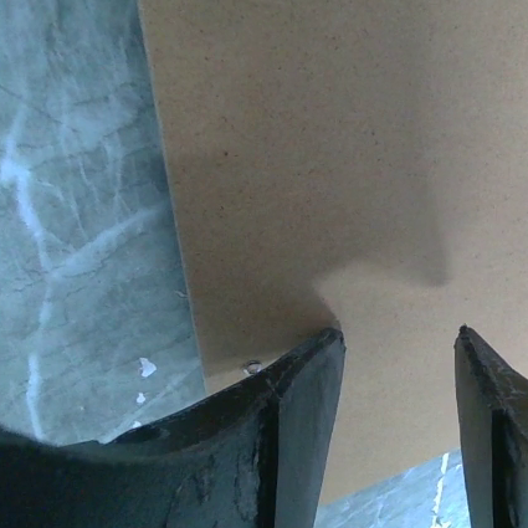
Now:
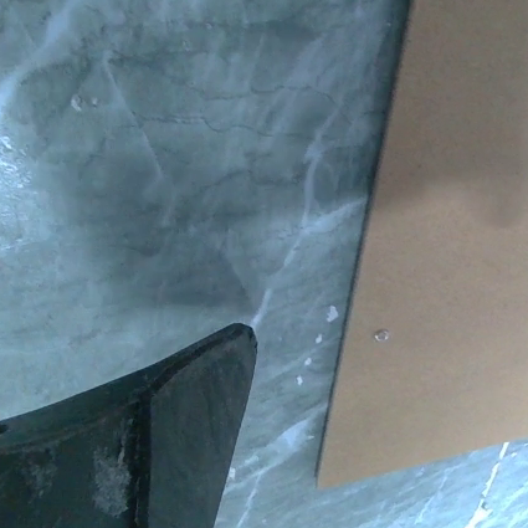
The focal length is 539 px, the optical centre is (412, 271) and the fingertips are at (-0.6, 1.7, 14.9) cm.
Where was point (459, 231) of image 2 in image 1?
[315, 228]
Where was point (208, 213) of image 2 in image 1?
out of view
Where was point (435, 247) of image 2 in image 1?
[288, 253]
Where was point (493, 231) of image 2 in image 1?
[365, 221]
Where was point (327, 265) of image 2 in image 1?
[111, 312]
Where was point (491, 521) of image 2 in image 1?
out of view
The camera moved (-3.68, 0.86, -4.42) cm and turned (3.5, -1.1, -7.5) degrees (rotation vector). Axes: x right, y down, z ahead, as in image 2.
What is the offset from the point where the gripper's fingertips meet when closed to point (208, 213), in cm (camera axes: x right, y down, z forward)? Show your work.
Match in image 1: out of view, so can't triangulate
Depth by eye ≈ 13.3 cm
Right of the camera = (x − centre x) × depth ÷ focal length = (208 − 412) × 13.3 ÷ 539 = -5.0 cm
Down from the camera = (y − centre y) × depth ÷ focal length = (213 − 271) × 13.3 ÷ 539 = -1.4 cm
Offset = (right, down, depth) − fingertips = (-5.0, -1.4, 13.3) − (-0.6, 1.7, 14.9) = (-4.4, -3.1, -1.6) cm
Between the fingers? no
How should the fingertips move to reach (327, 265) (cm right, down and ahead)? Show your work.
Match in image 1: (111, 312)
Lens distortion: small
Corrected for the turn = (111, 312) rotated by (-3.5, 1.1, 7.5) degrees = (118, 306)
Parallax in x = 118 − 327 = -209 px
Pixels from centre = 118 − 412 = -294 px
Depth = (focal length × move right − pixels from centre × move ahead) ÷ parallax = (539 × (-3.68) − (-294) × (-4.42)) ÷ (-209) = (-1983.52 − 1299.48) ÷ (-209) = -3283 ÷ (-209) = 15.7 cm
Right of the camera = (x − centre x) × depth ÷ focal length = (327 − 412) × 15.7 ÷ 539 = -2.5 cm
Down from the camera = (y − centre y) × depth ÷ focal length = (265 − 271) × 15.7 ÷ 539 = -0.2 cm
Offset = (right, down, depth) − fingertips = (-2.5, -0.2, 15.7) − (-0.6, 1.7, 14.9) = (-1.9, -1.9, 0.8) cm
Between the fingers? no
